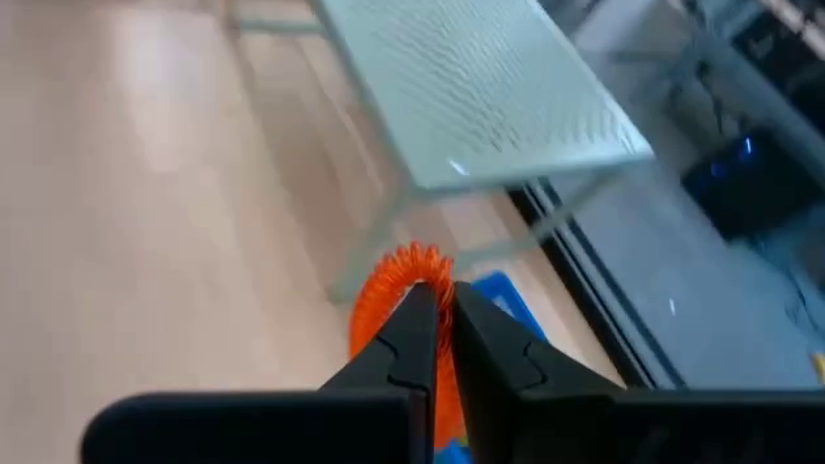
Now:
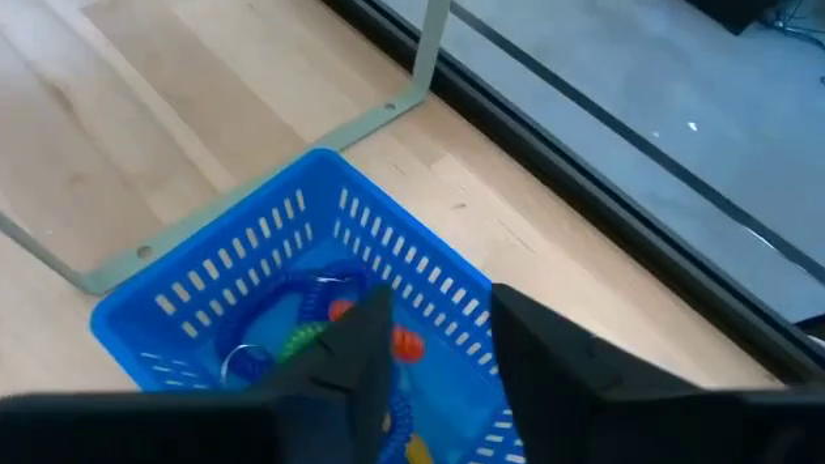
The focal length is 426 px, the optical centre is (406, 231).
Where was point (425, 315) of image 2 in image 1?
hidden
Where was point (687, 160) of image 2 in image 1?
[660, 333]
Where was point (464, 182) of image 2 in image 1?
[547, 310]
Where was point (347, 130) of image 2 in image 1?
[486, 249]
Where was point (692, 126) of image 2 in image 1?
[671, 304]
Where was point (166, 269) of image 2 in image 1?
hidden
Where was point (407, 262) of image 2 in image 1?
hidden
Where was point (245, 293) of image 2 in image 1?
hidden
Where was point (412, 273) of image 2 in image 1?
hidden
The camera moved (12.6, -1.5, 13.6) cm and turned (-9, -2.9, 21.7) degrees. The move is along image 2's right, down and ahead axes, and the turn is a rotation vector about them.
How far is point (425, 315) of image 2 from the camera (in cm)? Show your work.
Match in image 1: hidden, so can't triangulate
Depth: about 21.1 cm
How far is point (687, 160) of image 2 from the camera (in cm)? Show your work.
Match in image 1: (660, 333)
Lens distortion: small
Corrected for the turn = (660, 333) rotated by (9, 2.9, -21.7) degrees = (696, 161)
Parallax in x = 696 - 687 = 9 px, too small to triangulate
Depth: about 157.8 cm
